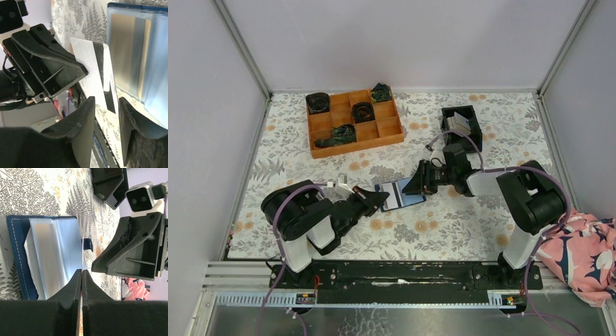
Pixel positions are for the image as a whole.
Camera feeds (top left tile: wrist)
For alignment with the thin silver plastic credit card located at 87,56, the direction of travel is left.
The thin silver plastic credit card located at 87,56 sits 16 centimetres from the camera.
